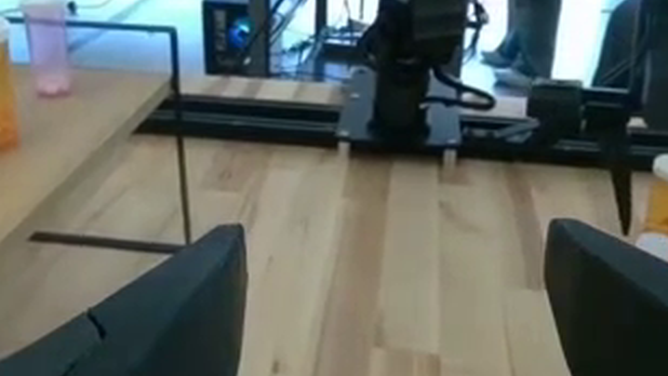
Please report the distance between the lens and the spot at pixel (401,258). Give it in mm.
562mm
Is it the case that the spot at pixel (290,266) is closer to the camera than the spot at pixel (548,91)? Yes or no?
No
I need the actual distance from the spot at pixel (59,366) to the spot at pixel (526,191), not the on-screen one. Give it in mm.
640mm
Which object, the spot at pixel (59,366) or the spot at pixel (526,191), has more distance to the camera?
The spot at pixel (526,191)
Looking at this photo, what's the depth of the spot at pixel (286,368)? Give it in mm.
451mm
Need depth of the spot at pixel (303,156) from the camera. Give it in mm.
721mm
